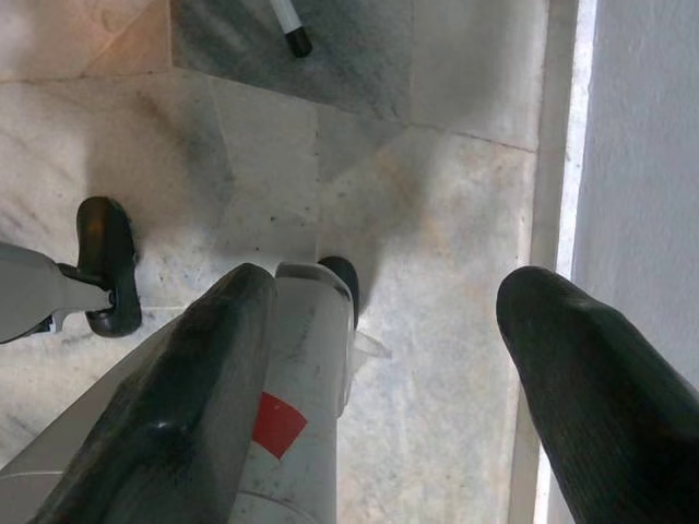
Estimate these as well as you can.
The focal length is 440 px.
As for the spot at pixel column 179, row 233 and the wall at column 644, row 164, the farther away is the spot at pixel column 179, row 233.
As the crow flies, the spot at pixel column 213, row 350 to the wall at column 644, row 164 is 42.8 centimeters.
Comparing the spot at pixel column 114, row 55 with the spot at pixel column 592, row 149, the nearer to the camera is the spot at pixel column 592, row 149.
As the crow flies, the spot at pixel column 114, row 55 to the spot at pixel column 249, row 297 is 65.1 centimeters.
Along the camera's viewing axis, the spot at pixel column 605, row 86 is 44.4 centimeters out.
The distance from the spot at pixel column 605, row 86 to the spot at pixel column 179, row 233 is 54.4 centimeters.
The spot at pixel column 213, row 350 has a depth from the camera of 6.5 centimeters.
